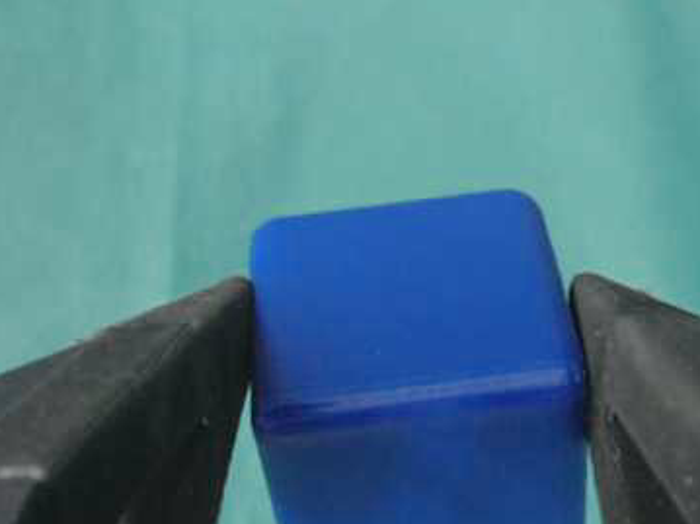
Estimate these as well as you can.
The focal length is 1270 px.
Which object lies further away from the lens, the spot at pixel 291,415 or the spot at pixel 289,195? Tell me briefly. The spot at pixel 289,195 is farther.
Tell which is farther away: the block at 414,384 or the spot at pixel 338,186. Tell me briefly. The farther one is the spot at pixel 338,186.
which one is more distant the spot at pixel 609,34 or the spot at pixel 515,404
Tell me briefly. Farther: the spot at pixel 609,34
The spot at pixel 466,0 — depth? Tell me briefly. The spot at pixel 466,0 sits about 41.9 cm away.
